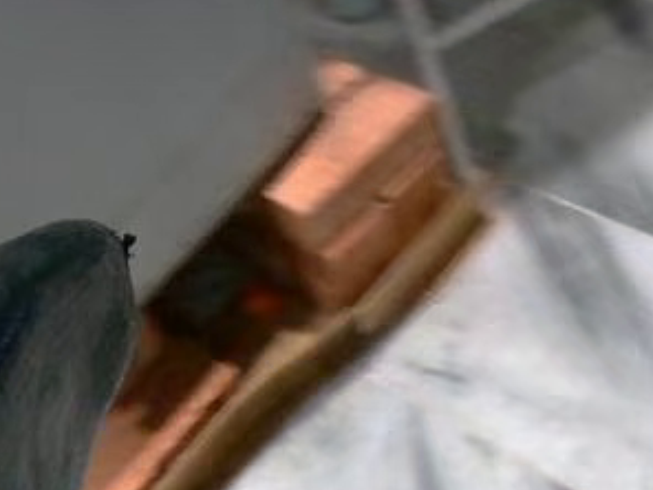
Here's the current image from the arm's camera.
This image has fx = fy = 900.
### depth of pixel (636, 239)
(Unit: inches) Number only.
39.5

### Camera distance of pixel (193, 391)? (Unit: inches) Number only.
36.7

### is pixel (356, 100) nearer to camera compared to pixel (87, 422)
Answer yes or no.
No.

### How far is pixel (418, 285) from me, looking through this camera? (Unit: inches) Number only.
39.8

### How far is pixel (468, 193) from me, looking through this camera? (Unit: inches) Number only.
40.8

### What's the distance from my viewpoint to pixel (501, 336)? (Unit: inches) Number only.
38.0

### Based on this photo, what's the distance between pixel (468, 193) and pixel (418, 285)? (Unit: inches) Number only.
4.9

